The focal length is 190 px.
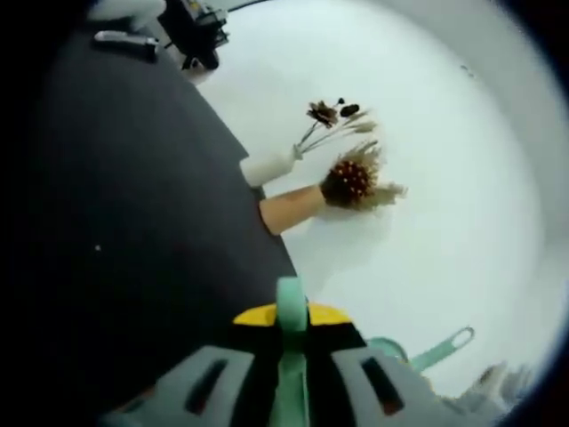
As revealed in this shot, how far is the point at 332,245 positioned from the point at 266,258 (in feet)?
0.880

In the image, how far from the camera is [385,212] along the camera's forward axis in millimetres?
515

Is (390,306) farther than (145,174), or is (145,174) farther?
(390,306)

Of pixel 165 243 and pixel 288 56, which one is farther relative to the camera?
pixel 288 56

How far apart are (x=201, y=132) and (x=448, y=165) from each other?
0.765 meters

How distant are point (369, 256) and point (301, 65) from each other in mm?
810

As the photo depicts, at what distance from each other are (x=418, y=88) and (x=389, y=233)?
685mm

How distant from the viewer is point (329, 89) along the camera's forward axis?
59.1 centimetres

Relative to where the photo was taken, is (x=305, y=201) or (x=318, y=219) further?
(x=318, y=219)

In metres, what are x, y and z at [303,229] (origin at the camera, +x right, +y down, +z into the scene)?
(0.029, 0.041, 0.540)

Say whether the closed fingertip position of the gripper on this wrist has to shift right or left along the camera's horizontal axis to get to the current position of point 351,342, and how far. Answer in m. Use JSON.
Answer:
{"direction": "right", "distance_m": 0.027}

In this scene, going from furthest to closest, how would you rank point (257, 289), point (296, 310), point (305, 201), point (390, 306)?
point (390, 306) > point (305, 201) > point (257, 289) > point (296, 310)

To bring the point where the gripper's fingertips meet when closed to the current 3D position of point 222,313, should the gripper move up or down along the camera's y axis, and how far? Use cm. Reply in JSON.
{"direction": "down", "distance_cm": 2.8}

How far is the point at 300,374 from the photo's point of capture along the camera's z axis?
0.085m

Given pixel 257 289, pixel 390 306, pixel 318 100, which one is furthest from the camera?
pixel 318 100

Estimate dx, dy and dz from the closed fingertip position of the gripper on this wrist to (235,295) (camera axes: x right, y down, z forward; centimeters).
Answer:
(-5.3, 2.5, 3.5)

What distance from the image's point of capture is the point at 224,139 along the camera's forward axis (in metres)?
0.343

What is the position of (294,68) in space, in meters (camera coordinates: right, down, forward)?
(0.005, -0.643, 0.626)

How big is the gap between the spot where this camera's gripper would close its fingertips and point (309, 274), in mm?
416

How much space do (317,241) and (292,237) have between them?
7.6 cm

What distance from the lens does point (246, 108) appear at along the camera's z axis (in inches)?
24.47

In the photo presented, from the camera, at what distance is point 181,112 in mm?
181

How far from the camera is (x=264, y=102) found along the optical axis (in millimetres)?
616

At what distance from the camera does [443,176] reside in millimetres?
498

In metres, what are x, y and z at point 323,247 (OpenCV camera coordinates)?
(0.085, 0.091, 0.526)

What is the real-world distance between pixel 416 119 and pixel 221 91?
0.826m

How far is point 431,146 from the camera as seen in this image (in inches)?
20.32
